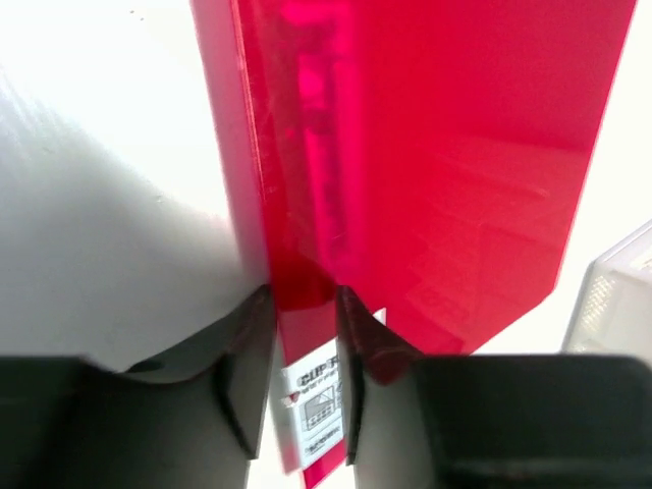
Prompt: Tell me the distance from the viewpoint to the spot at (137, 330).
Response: Close to 12.4 centimeters.

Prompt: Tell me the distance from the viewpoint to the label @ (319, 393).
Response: Close to 17.7 centimeters.

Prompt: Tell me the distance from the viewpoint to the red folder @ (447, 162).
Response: Close to 18.0 centimeters.

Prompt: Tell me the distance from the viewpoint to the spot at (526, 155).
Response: Close to 21.7 centimeters.

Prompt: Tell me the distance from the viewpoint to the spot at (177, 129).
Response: Close to 10.8 centimeters.

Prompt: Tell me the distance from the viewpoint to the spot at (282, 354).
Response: Close to 16.3 centimeters.

